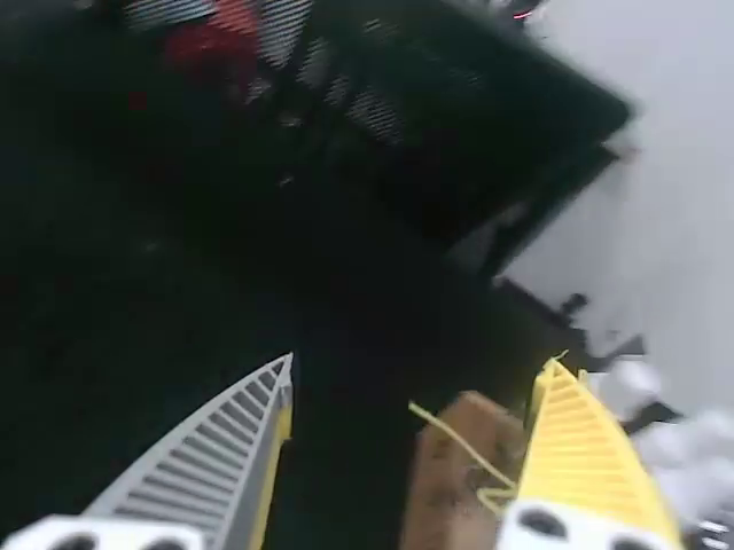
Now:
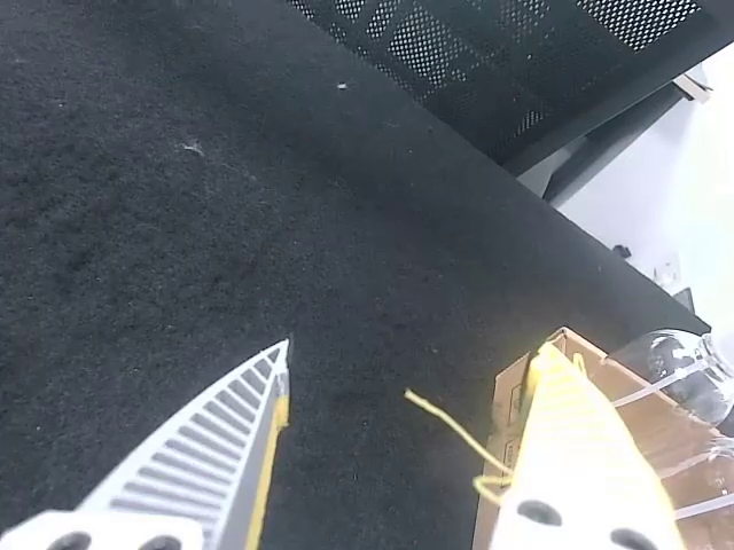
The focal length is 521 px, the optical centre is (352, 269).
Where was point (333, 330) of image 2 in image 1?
hidden
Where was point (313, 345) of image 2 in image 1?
hidden
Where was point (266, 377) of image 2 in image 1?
on the gripper
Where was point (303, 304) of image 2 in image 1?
hidden
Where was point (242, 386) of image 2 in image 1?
on the gripper
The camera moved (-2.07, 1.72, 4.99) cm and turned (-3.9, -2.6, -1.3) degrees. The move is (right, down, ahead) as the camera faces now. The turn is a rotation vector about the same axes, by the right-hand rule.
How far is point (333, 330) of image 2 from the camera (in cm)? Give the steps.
Match in image 1: hidden, so can't triangulate
Estimated depth ≈ 24.7 cm
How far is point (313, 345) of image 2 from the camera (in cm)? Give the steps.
Match in image 1: hidden, so can't triangulate
Estimated depth ≈ 23.7 cm
